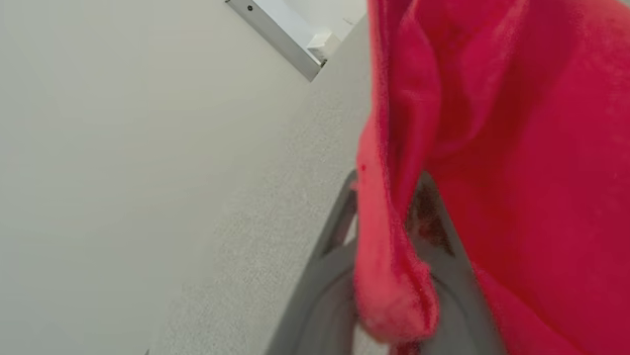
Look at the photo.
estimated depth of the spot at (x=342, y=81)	46 centimetres
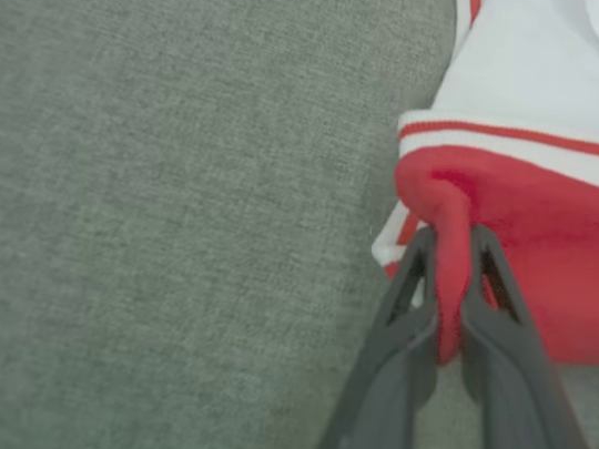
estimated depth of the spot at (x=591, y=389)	11 centimetres
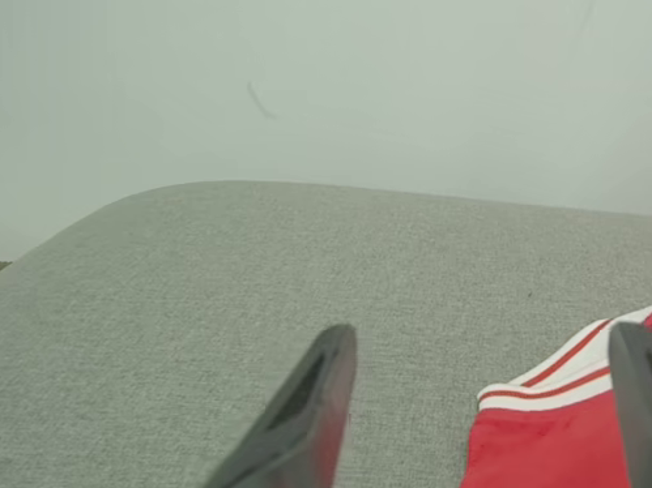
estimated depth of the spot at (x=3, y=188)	75 centimetres
